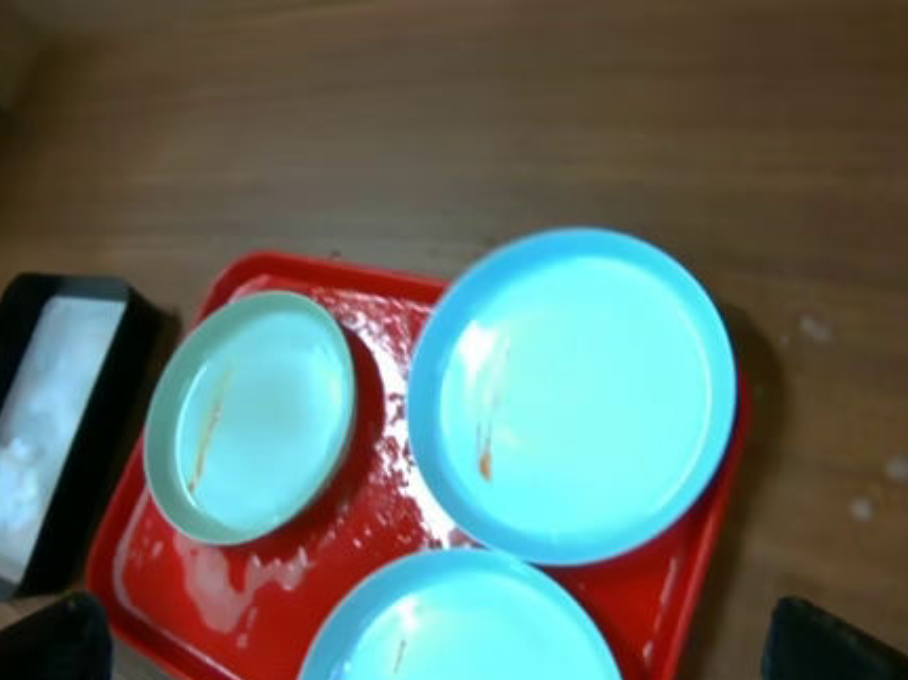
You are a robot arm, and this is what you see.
Query: Are my finger tips less than 60 centimeters off from the red tray @ <220, 609>?
Result: Yep
Query: Is the fingertip distance to the plate @ <571, 403> shorter than 71 centimeters?
Result: Yep
